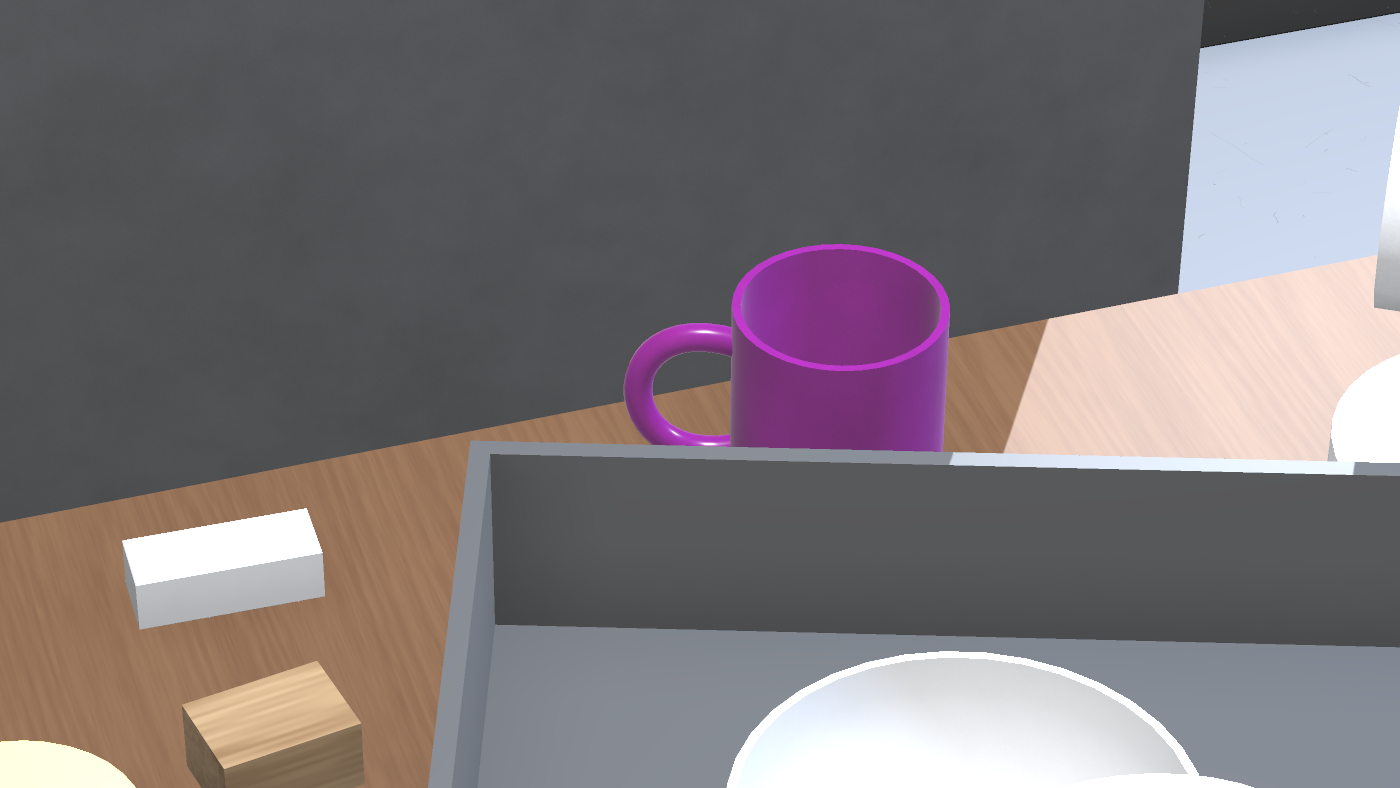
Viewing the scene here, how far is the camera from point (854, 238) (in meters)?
1.968

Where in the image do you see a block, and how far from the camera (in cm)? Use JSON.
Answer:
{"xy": [275, 734], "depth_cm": 134.9}

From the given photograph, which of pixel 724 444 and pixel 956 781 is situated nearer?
pixel 956 781

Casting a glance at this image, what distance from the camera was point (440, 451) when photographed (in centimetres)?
151.0

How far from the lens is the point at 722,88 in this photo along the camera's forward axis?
74.57 inches

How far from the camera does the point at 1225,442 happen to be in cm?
151.7

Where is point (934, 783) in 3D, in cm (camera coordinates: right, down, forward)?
(7.4, 12.2, 134.3)

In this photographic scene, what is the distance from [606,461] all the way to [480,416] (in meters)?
0.575

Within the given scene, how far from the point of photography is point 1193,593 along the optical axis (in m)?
1.412

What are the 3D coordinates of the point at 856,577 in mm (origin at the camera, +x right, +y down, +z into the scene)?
(52, 61, 1412)

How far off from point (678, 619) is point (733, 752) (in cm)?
6.4

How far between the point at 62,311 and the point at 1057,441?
0.525m

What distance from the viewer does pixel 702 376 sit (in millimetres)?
1986

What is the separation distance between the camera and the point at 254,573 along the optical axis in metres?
1.430

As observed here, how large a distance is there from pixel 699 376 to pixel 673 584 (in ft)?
1.882

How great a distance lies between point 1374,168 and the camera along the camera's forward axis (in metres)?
3.073

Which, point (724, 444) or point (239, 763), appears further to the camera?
point (724, 444)

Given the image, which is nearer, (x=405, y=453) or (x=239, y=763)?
(x=239, y=763)
